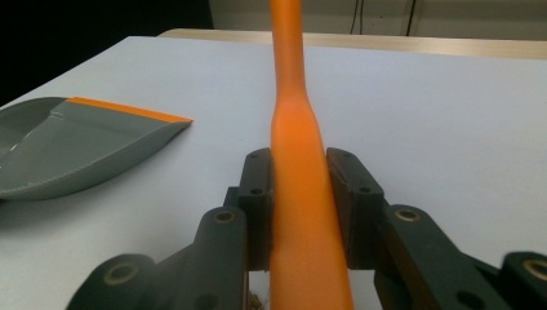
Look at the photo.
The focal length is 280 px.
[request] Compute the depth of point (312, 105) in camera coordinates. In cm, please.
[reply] 27.1 cm
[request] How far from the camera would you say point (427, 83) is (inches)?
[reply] 10.9 in
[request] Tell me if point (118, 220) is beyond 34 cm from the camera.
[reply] no
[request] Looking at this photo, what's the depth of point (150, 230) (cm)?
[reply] 18.5 cm
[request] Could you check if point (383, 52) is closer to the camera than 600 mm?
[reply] yes
